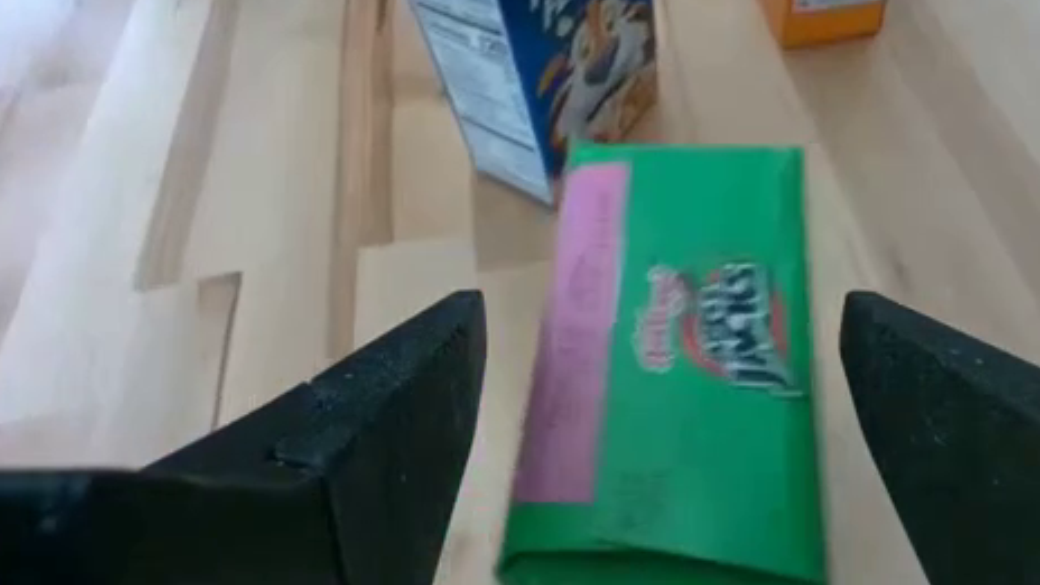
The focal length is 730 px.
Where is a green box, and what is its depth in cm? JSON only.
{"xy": [666, 478], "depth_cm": 9.0}
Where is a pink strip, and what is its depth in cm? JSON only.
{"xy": [556, 471], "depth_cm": 9.3}
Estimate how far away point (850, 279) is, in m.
0.24
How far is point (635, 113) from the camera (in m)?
0.28
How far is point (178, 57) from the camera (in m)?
0.35
